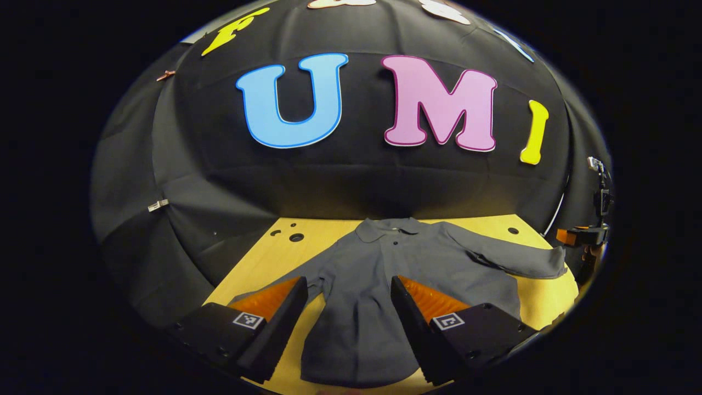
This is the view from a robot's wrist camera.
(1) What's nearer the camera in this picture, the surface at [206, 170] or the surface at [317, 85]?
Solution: The surface at [317, 85].
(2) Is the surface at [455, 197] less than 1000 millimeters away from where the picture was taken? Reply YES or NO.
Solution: YES.
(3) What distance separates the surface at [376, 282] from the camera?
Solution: 364 millimeters.
